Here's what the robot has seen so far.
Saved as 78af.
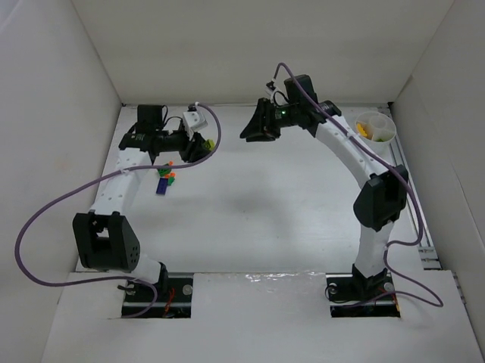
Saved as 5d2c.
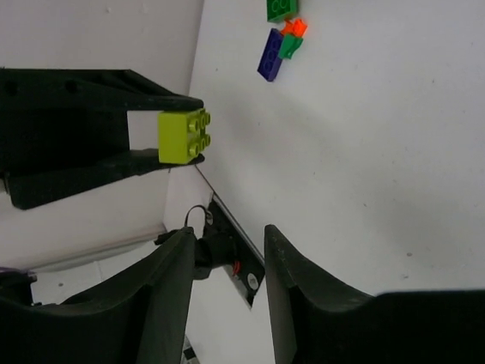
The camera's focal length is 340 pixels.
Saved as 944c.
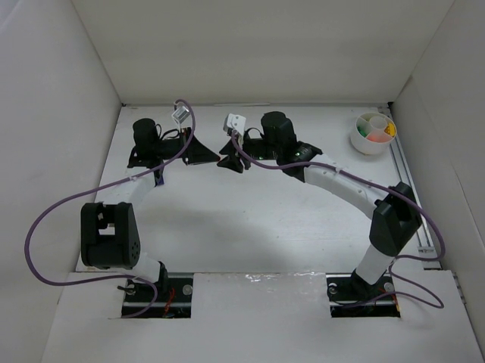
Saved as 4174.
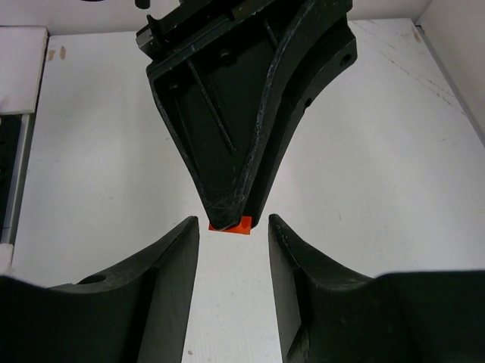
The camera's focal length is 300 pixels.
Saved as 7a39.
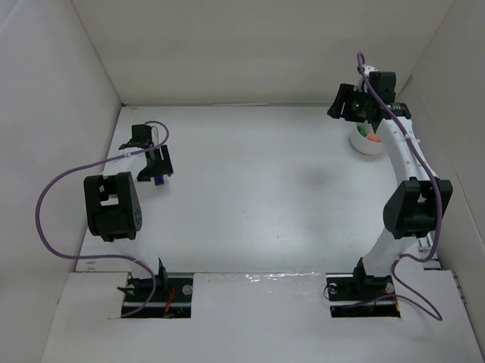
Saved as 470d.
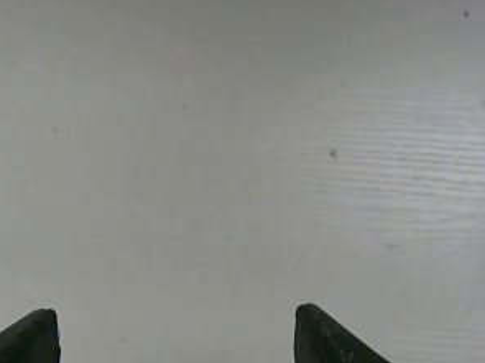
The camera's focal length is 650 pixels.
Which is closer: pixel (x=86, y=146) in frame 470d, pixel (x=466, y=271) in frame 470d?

Pixel (x=466, y=271) in frame 470d.

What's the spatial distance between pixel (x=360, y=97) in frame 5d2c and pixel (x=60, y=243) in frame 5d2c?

0.766 m.

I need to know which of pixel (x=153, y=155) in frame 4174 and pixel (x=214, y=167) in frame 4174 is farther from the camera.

Pixel (x=153, y=155) in frame 4174.

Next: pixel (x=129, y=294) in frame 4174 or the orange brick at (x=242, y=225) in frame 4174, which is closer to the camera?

Pixel (x=129, y=294) in frame 4174.

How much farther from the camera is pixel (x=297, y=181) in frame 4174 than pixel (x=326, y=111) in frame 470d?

0.057 m.

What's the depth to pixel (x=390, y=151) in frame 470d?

0.362 m.

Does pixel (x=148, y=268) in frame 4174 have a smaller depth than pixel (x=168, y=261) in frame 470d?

Yep.

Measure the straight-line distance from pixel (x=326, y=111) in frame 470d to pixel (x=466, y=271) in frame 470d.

0.115 m.

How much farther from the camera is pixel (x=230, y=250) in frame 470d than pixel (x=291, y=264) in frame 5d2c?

0.279 m.

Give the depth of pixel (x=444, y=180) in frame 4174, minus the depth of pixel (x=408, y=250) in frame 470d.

0.092 m.

